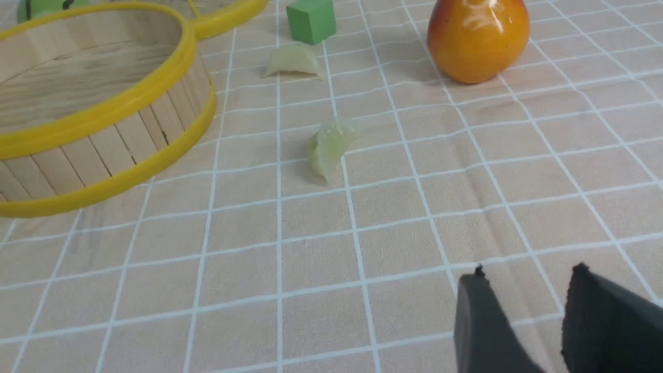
Input: Q: distance between the spot at (175, 113) and the spot at (500, 356) (millimetres)?
Output: Roughly 333 mm.
Input: Please report the distance between the lens and the spot at (605, 43). Use millimetres.
Output: Approximately 425 mm.
Input: Work out how far the spot at (605, 43) is from the spot at (408, 145). Use millimetres.
Output: About 223 mm, straight-line.
Input: Which one is more distant from the lens: the spot at (500, 356) or the spot at (464, 98)?
Output: Looks like the spot at (464, 98).
Input: Which lies at the greater depth: the spot at (175, 113) or the spot at (134, 348)?
Output: Looks like the spot at (175, 113).
